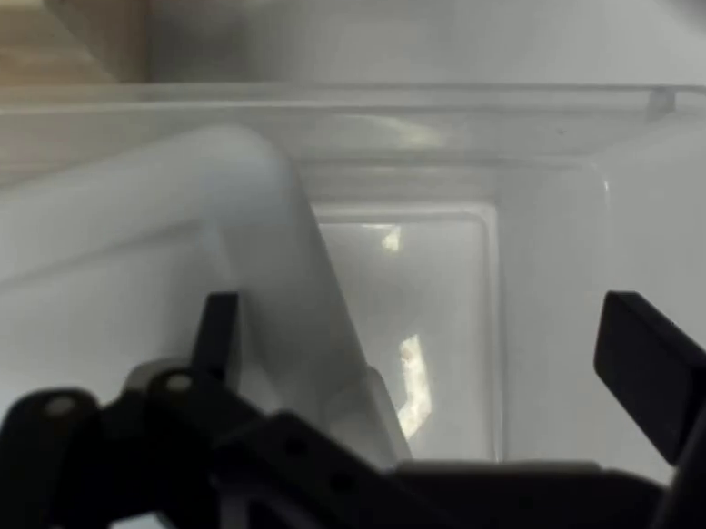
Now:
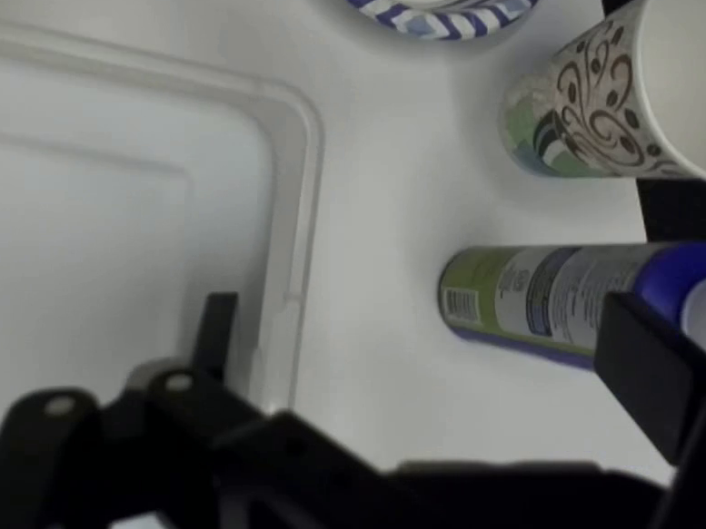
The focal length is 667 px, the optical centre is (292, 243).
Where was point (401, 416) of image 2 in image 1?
out of view
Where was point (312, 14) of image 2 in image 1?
[675, 17]
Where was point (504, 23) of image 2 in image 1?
out of view
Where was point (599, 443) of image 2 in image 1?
out of view
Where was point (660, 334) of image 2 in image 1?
on the gripper
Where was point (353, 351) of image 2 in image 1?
out of view
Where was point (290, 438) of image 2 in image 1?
on the gripper
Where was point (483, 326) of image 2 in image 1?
out of view
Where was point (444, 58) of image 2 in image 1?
out of view
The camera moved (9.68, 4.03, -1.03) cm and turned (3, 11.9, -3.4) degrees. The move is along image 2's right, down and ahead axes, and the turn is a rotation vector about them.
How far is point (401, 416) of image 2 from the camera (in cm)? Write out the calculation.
Match in image 1: out of view, so can't triangulate
Depth by eye ≈ 33.9 cm
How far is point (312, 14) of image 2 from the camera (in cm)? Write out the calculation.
Match in image 1: (675, 17)
Lens distortion: small
Without the rotation = (675, 17) rotated by (-3, -11.9, 3.4) degrees = (514, 90)
Shift in x = 514 - 312 = 202 px
Pixels from centre = 514 - 292 = 222 px
Depth = (focal length × move right - pixels from centre × move ahead) / shift = (667 × 9.68 - 222 × (-1.03)) / 202 = (6456.56 - (-228.66)) / 202 = 6685.22 / 202 = 33.1 cm
